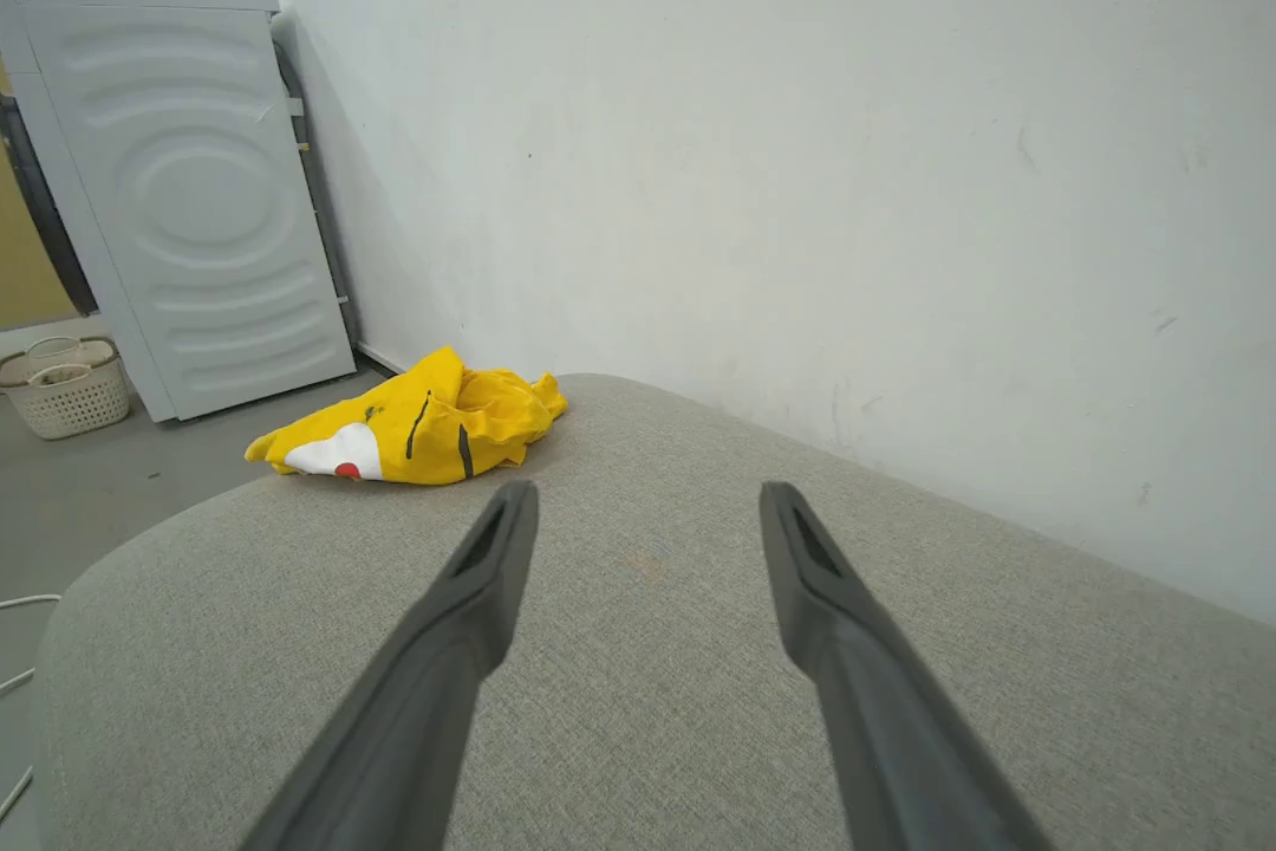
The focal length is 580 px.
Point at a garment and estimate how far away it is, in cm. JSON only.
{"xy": [447, 421], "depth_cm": 40.3}
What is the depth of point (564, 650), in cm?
28.1
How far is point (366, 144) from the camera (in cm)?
123.6
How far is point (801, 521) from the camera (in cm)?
9.4
